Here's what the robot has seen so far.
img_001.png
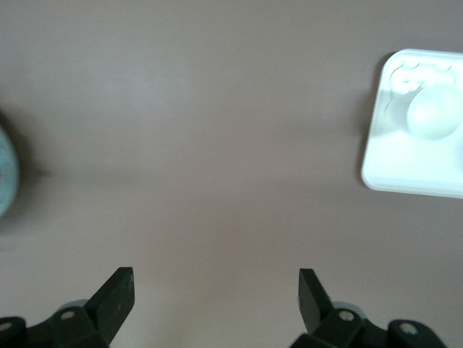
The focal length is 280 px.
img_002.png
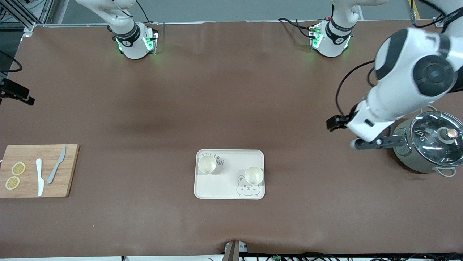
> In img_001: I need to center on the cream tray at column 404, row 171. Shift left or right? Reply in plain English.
To line up with the cream tray at column 404, row 171, the gripper must shift right.
